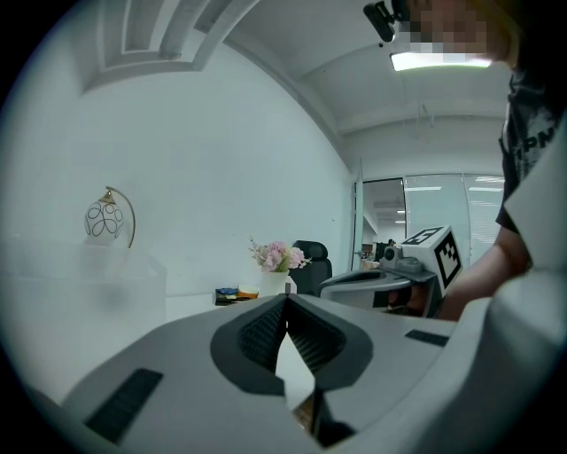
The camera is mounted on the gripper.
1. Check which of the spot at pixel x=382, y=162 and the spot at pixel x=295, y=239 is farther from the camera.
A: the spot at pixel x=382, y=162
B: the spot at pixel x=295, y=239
A: the spot at pixel x=382, y=162
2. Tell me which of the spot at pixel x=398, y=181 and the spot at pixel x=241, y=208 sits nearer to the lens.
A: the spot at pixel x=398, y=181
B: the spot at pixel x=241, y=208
B: the spot at pixel x=241, y=208
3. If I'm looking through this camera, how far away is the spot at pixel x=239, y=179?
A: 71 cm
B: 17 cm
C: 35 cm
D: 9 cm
A: 71 cm
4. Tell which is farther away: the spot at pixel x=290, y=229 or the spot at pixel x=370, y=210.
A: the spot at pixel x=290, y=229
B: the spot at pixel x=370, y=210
B: the spot at pixel x=370, y=210
